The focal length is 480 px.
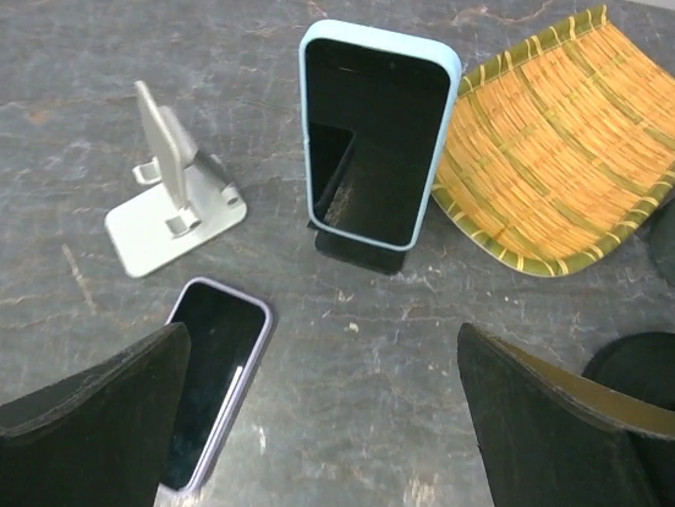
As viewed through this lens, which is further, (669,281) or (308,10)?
(308,10)

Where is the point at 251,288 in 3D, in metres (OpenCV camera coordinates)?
(-0.068, 0.028, 0.377)

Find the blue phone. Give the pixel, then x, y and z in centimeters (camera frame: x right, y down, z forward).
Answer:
(377,132), at (2.0, -6.2, 24.8)

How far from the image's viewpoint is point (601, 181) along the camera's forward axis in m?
0.367

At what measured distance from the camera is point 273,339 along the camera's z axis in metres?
0.364

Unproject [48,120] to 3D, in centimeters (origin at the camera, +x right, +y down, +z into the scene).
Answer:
(-26.7, -12.2, 43.5)

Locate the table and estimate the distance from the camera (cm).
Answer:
[343,463], 33.6 cm

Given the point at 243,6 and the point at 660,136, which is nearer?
the point at 660,136

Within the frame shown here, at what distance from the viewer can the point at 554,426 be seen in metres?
0.088

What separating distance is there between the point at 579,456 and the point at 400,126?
0.614 feet

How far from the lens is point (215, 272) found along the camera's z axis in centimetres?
38.3

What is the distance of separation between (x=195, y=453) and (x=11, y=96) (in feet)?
1.229

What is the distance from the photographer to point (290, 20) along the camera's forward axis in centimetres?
44.6

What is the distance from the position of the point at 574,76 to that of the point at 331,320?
0.892 ft

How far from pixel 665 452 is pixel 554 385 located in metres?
0.035

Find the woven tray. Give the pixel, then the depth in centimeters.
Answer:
(563, 145), 38.3 centimeters

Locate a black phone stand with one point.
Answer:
[361,249]

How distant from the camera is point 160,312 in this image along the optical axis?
37.7 centimetres

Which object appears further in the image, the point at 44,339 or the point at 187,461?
the point at 44,339

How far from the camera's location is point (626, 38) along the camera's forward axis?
38.4 centimetres

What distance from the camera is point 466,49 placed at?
1.388ft
